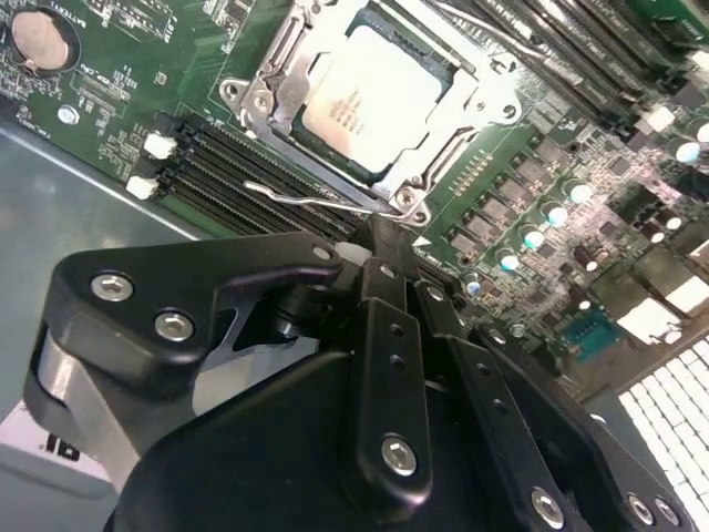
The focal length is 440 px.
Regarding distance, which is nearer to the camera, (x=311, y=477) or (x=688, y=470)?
(x=311, y=477)

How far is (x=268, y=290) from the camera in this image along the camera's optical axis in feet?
0.33

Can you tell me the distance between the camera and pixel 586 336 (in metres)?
0.22

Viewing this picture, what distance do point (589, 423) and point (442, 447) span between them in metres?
0.04

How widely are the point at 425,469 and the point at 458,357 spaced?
3.5 centimetres

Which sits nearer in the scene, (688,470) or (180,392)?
(180,392)

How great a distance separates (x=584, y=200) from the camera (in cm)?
18.3

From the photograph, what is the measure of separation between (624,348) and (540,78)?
133 mm

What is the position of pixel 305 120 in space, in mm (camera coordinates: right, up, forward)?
(-19, 56, 171)

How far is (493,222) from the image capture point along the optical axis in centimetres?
19.8

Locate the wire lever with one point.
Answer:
[306,200]

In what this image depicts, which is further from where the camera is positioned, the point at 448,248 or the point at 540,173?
the point at 448,248

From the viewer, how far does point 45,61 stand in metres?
0.17

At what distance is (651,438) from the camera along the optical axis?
7.04 inches

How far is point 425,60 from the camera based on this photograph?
16.0cm

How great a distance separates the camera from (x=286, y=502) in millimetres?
57

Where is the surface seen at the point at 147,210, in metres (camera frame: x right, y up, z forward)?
(-0.092, 0.024, 0.195)

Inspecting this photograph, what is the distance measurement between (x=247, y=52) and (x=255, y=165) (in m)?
0.04
